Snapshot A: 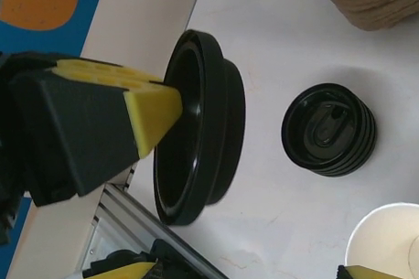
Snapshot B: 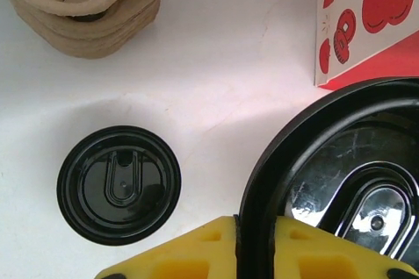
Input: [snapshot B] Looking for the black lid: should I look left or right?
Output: Left.
